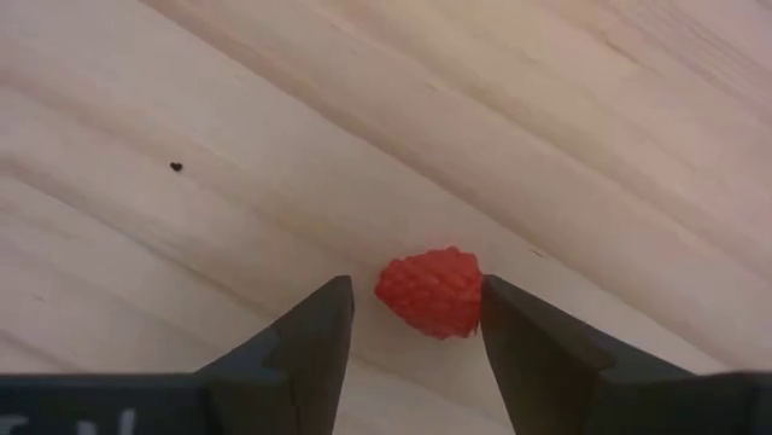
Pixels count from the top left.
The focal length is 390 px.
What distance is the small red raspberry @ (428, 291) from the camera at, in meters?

Maybe 0.097 m.

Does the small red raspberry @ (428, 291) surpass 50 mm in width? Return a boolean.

False

